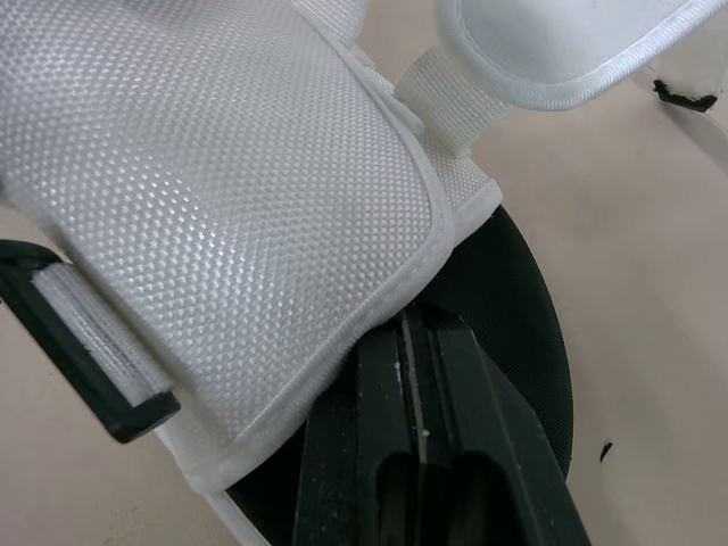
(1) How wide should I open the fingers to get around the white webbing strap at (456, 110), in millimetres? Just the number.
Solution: 14
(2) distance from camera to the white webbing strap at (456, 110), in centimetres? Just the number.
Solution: 10.7
